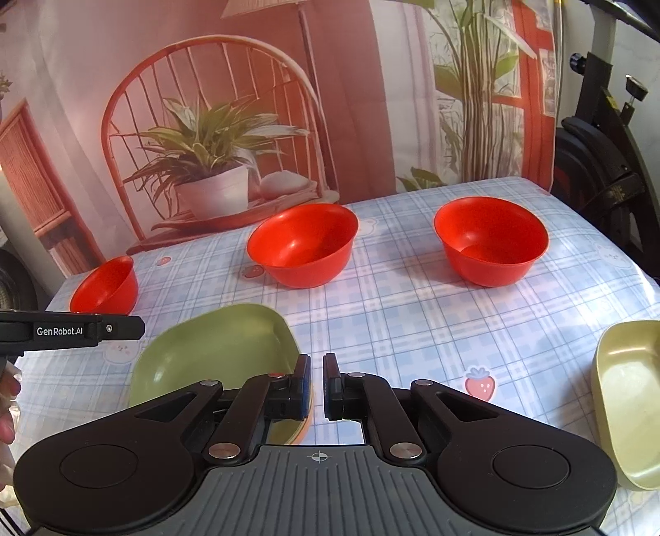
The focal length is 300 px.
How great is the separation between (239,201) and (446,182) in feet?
1.338

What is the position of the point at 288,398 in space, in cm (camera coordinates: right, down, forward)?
(-0.8, 3.4, 9.0)

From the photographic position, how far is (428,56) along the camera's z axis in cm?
39.0

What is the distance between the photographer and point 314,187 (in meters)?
0.561

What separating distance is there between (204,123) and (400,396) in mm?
524

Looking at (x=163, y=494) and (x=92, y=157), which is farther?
(x=92, y=157)

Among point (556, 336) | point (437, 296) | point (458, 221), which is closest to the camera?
point (556, 336)

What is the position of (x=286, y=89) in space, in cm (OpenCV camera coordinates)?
(-4.7, -32.0, 42.7)

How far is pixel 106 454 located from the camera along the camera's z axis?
47 millimetres

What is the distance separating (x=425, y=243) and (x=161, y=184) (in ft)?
1.567

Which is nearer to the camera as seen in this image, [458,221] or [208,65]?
[458,221]

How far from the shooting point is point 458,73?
40.5 centimetres

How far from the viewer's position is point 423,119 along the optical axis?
471mm

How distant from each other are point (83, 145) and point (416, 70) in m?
0.629

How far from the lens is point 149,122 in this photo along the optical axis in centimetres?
43.0

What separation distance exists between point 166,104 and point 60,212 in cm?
36.6

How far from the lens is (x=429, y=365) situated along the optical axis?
23.0 centimetres

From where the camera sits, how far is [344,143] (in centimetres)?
50.6

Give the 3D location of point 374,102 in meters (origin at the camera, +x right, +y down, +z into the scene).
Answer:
(0.101, -0.314, 0.453)

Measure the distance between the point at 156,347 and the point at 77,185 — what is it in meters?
0.495

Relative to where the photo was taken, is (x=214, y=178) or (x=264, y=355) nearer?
(x=264, y=355)

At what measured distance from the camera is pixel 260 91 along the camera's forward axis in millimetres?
425

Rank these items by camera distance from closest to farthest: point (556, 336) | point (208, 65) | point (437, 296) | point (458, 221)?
point (556, 336) < point (437, 296) < point (458, 221) < point (208, 65)
